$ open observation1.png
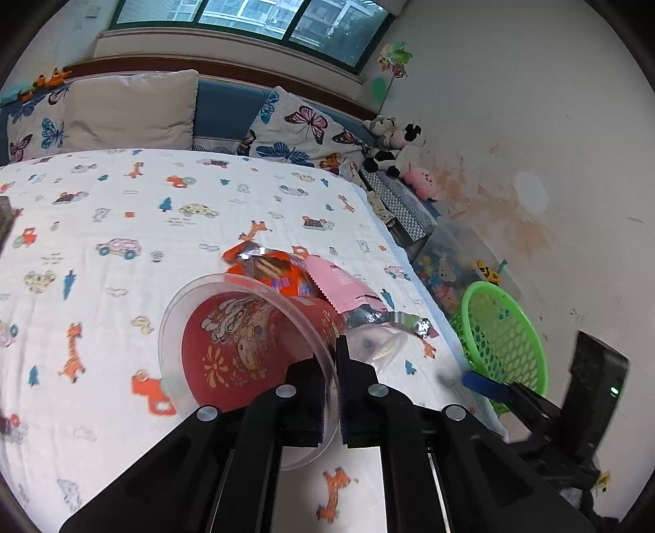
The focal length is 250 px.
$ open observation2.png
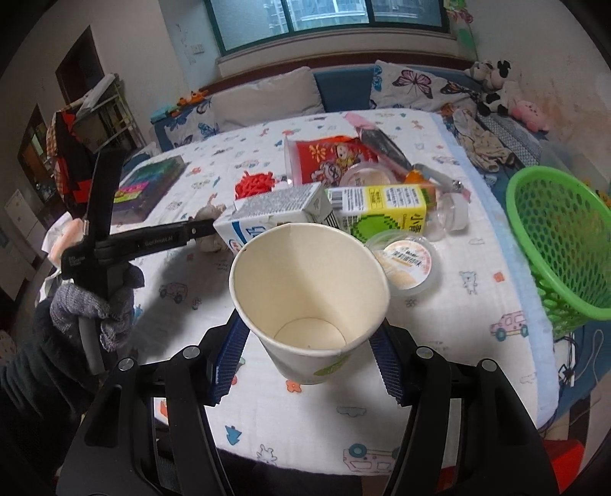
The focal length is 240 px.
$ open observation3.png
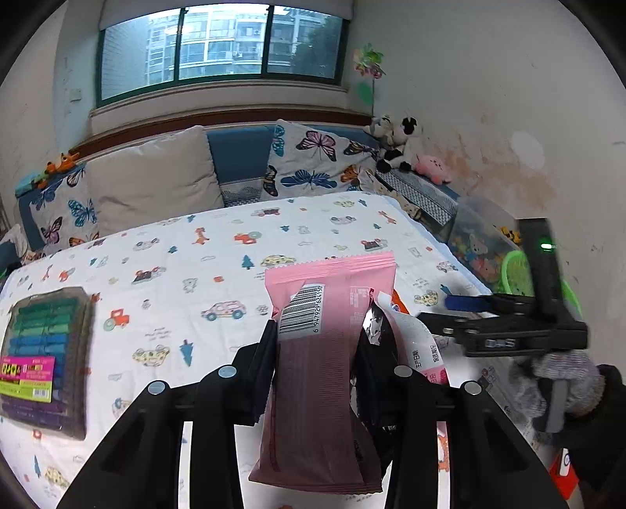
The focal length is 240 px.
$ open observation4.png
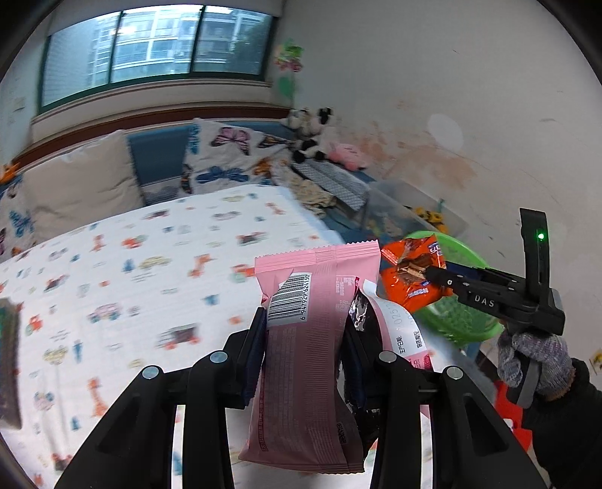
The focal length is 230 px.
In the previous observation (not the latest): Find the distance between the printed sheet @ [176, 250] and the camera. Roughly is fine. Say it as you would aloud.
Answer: thirty-four centimetres
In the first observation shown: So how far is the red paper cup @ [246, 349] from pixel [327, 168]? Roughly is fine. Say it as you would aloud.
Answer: one hundred five centimetres
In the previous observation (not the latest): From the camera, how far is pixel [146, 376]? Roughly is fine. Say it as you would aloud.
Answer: nineteen centimetres
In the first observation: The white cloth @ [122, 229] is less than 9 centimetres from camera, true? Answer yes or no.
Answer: no
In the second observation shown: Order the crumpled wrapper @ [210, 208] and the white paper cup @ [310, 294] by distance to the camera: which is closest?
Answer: the white paper cup
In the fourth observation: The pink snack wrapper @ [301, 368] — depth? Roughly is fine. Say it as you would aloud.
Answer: nine centimetres
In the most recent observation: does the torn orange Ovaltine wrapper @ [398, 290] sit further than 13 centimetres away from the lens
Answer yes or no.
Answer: yes
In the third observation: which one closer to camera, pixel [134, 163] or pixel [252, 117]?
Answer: pixel [134, 163]
